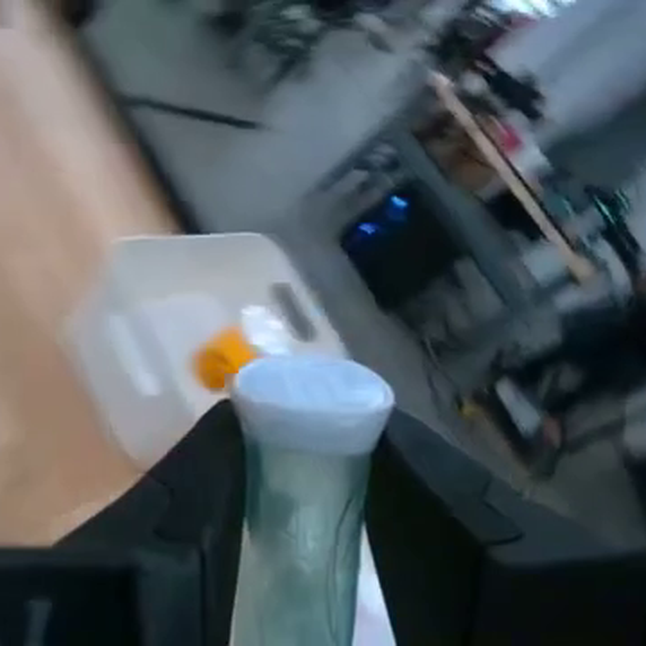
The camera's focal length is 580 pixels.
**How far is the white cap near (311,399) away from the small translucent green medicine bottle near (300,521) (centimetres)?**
2.0 centimetres.

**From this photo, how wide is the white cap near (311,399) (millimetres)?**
24 millimetres.

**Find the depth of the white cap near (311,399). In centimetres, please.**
8.7 centimetres.

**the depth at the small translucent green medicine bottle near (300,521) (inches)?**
3.5 inches.

